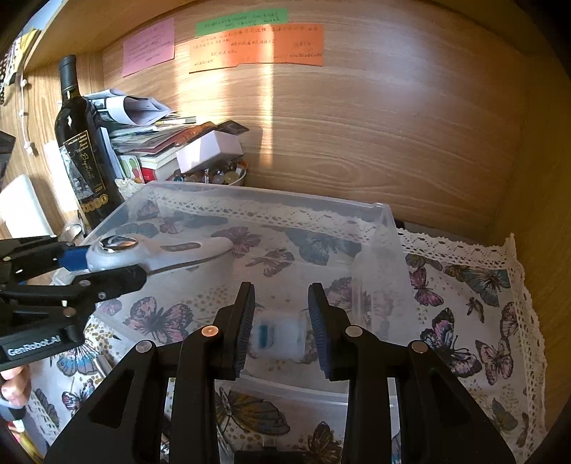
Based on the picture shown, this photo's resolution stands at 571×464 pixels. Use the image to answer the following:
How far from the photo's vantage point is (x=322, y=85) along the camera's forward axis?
22.9 centimetres

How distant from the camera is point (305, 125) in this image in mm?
270

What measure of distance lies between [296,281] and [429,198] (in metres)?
0.24

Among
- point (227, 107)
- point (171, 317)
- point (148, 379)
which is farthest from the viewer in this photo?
point (227, 107)

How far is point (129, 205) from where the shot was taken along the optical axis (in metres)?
0.19

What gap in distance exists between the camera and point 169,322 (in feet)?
0.54

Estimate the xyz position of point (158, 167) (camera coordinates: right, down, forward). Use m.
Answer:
(-0.166, -0.094, 0.256)

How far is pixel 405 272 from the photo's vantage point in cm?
12.0

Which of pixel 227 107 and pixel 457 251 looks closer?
pixel 457 251

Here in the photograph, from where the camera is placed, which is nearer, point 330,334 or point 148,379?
point 148,379

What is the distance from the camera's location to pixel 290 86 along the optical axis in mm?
240

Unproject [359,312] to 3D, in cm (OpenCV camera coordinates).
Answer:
(6.9, 6.7, 17.8)

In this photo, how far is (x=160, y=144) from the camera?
0.24m

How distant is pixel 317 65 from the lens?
212 millimetres

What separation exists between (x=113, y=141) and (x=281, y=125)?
0.792 feet

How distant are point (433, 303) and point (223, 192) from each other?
0.24 m

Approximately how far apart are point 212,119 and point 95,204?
218 mm

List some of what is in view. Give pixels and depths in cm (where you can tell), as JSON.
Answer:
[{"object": "clear plastic bin", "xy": [385, 214]}, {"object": "blue label", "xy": [278, 334], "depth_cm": 16.3}, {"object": "dark wine bottle", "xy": [86, 157]}, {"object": "white box", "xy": [209, 150], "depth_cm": 25.5}]
